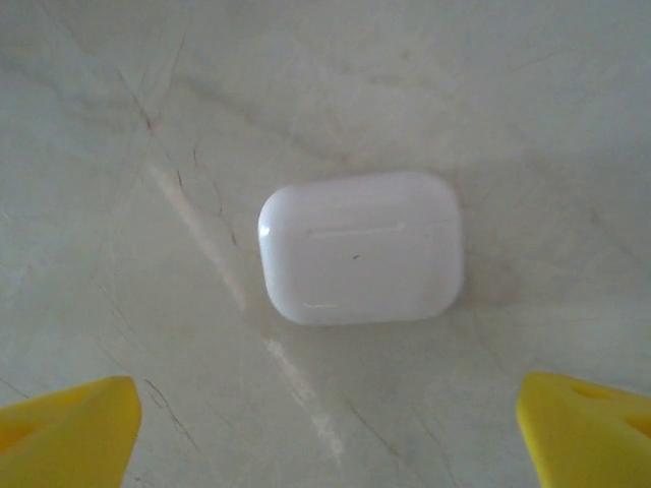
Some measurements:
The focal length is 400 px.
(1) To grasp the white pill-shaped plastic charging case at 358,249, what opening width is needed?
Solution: My estimate is 0.059 meters.
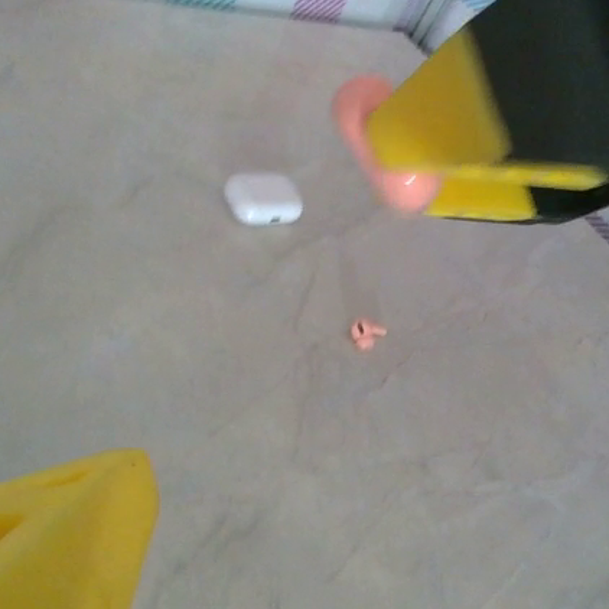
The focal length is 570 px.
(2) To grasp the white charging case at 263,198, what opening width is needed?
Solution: My estimate is 0.057 meters.
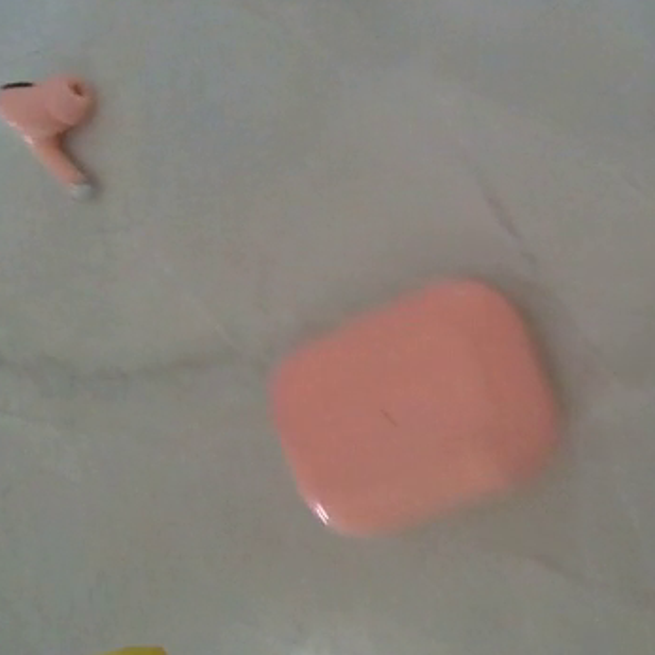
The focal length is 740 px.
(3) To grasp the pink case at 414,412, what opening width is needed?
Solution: My estimate is 0.058 meters.
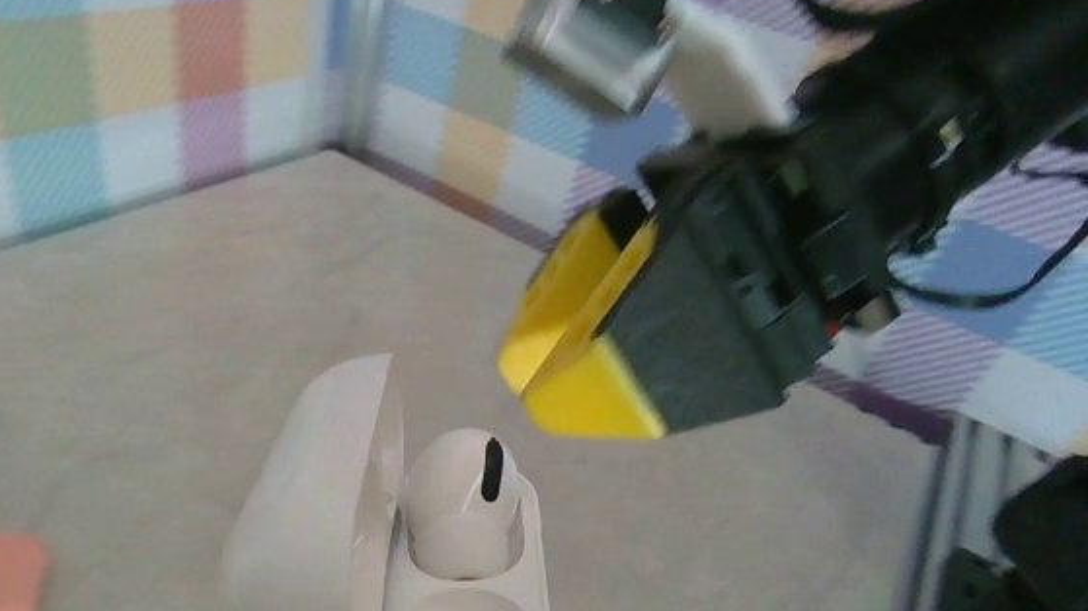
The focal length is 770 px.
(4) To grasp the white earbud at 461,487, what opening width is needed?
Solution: My estimate is 0.015 meters.
